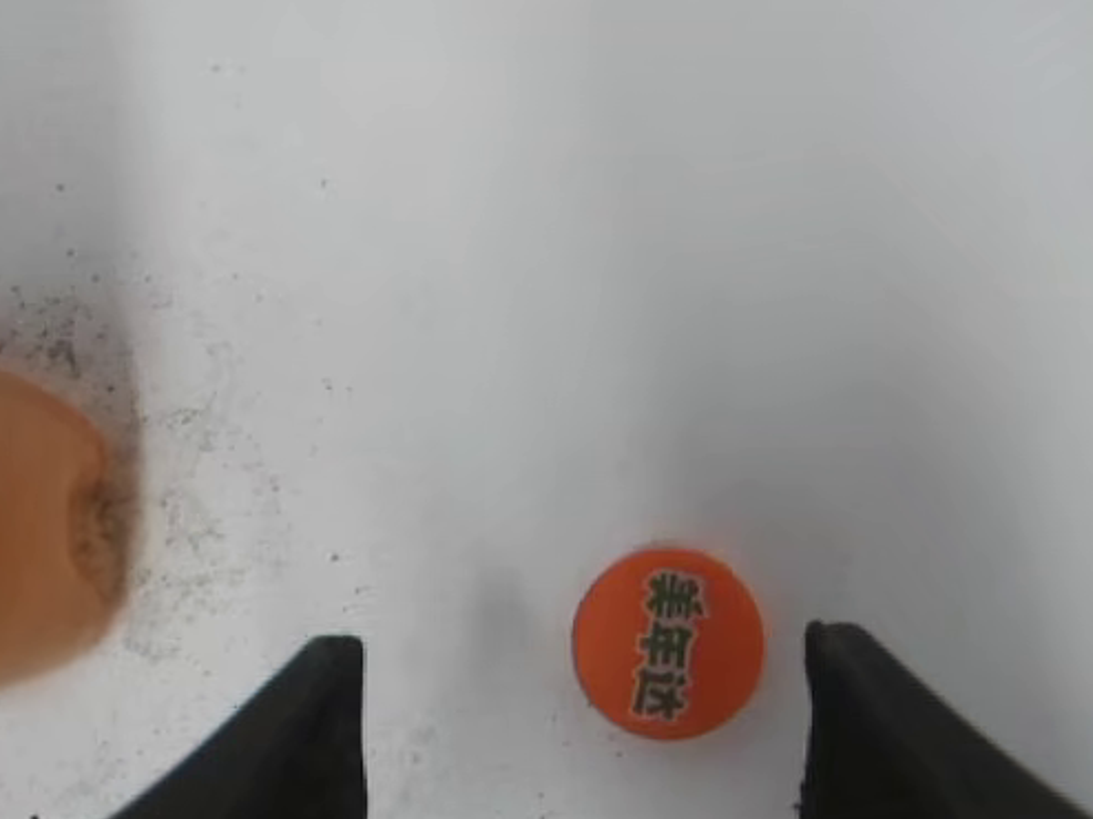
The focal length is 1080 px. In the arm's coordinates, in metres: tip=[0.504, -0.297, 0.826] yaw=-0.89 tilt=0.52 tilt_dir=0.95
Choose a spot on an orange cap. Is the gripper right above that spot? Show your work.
Orange cap: pixel (667, 636)
Spot straight below the gripper: (618, 683)
Gap right in the image ≈ 0.006 m
Gap up in the image ≈ 0.006 m
Image right, in the arm's axes = (cos(yaw), sin(yaw)) = (cos(-0.89), sin(-0.89)) = (0.629, -0.777)
Image up, in the arm's axes = (-sin(yaw), cos(yaw)) = (0.777, 0.629)
Move = gap right × image right + gap up × image up = 0.006 × (0.629, -0.777) + 0.006 × (0.777, 0.629) = (0.008, -0.001) m
Target = tip + move = (0.504, -0.297) + (0.008, -0.001) = (0.512, -0.298) m
Distance to move = √(0.008² + (-0.001)²) = 0.008 m
Lined up (within 0.02 m)? 0.008 < 0.02, so yes
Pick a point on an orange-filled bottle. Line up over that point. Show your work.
Orange-filled bottle: pixel (3, 576)
Spot straight below the gripper: (618, 683)
Gap right in the image ≈ -0.083 m
Gap up in the image ≈ 0.016 m
Image right, in the arm's axes = (cos(yaw), sin(yaw)) = (cos(-0.89), sin(-0.89)) = (0.629, -0.777)
Image up, in the arm's axes = (-sin(yaw), cos(yaw)) = (0.777, 0.629)
Move = gap right × image right + gap up × image up = -0.083 × (0.629, -0.777) + 0.016 × (0.777, 0.629) = (-0.040, 0.075) m
Target = tip + move = (0.504, -0.297) + (-0.040, 0.075) = (0.464, -0.222) m
Distance to move = √((-0.040)² + 0.075²) = 0.085 m
Lined up to begin with (within 0.02 m)? 0.085 ≥ 0.02, so no
